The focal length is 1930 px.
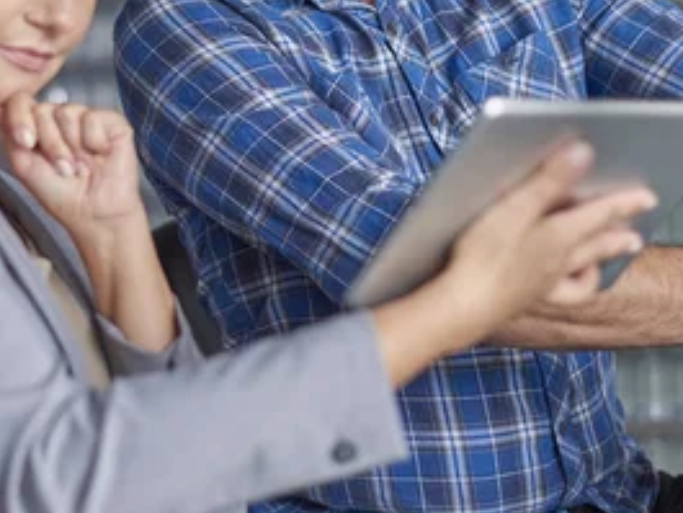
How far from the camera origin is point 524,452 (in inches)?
77.3

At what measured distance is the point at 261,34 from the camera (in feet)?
6.67

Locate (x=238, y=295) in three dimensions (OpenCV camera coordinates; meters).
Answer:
(-0.11, 0.04, 2.02)

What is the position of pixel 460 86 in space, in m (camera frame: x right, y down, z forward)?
(0.13, -0.18, 2.08)

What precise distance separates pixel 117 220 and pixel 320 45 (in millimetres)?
508

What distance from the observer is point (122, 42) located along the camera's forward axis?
2079 millimetres

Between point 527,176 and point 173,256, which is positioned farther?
point 173,256

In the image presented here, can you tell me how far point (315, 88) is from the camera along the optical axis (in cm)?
201

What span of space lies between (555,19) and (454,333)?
3.14 ft

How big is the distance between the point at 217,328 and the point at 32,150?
551 millimetres

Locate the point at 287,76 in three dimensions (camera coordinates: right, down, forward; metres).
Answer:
(-0.06, -0.18, 1.96)

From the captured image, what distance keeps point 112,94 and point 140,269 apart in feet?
8.82

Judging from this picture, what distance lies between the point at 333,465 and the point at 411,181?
596mm

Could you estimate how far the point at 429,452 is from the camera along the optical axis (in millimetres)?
1925

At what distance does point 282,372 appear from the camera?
1262 mm

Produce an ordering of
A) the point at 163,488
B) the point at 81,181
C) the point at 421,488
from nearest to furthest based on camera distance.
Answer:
the point at 163,488, the point at 81,181, the point at 421,488

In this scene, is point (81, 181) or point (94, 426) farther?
point (81, 181)

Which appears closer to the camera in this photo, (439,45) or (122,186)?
(122,186)

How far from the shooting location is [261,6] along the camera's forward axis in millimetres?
2059

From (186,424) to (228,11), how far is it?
34.8 inches

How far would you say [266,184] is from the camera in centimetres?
185

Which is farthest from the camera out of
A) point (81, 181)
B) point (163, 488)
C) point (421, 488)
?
point (421, 488)

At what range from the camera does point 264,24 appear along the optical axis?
6.66 ft
